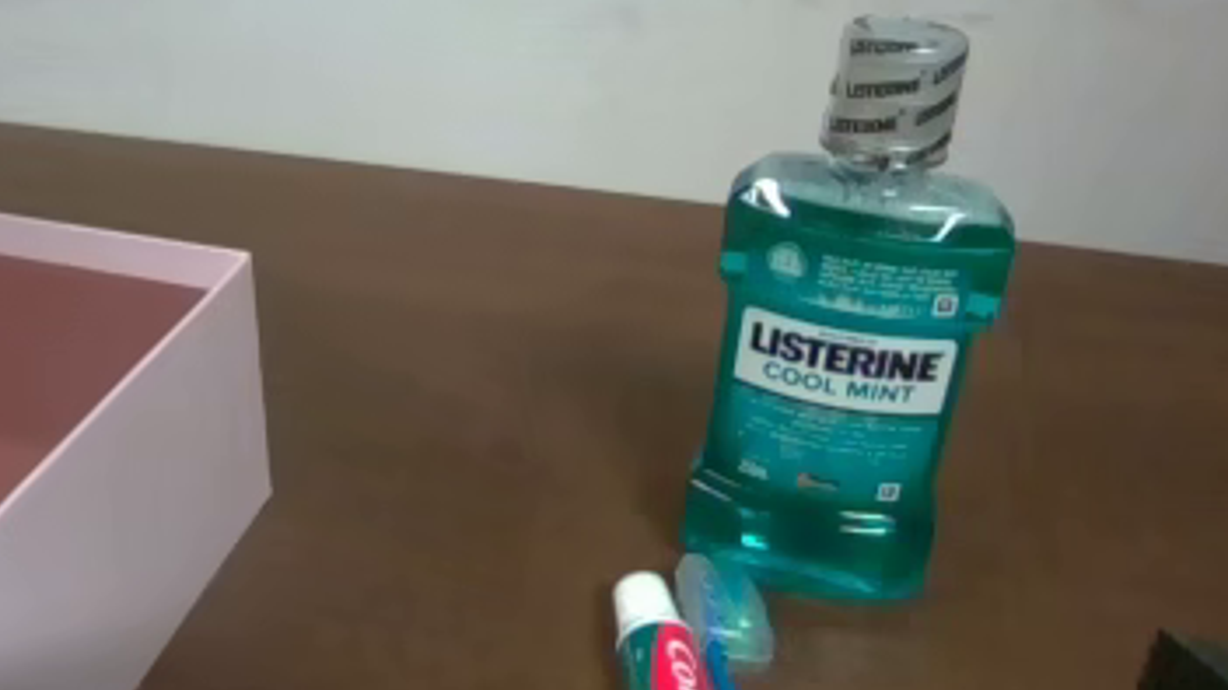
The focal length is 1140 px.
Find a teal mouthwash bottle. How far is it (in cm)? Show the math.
Pixel: (872, 239)
Opposite edges: (721, 271), (976, 335)
Size in pixels = sqrt((976 - 721)^2 + (335 - 271)^2) = 263 px
Physical size: about 7.1 cm
Distance from the camera = focal length * physical size / size in pixels = 1140 * 7.1 / 263 = 30.8 cm
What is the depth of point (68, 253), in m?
0.360
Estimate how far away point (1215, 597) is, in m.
0.366
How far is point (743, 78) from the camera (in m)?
0.591
